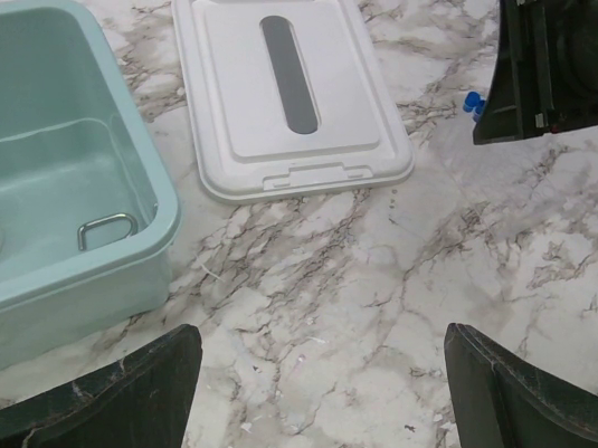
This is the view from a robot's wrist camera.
<question>Is the teal bin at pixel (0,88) leftwards compared to the claw?</question>
<answer>yes</answer>
<question>how far away is the teal bin from the camera in this shot
Answer in centimeters.</question>
<answer>35.8cm</answer>
